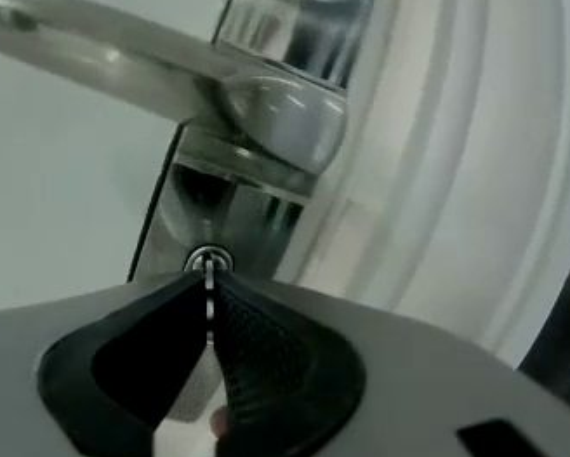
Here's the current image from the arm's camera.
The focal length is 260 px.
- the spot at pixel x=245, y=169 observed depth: 11 centimetres
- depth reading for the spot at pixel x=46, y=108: 8 centimetres
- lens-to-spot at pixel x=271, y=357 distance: 9 centimetres
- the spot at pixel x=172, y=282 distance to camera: 10 centimetres
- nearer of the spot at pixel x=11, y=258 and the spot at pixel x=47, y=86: the spot at pixel x=47, y=86
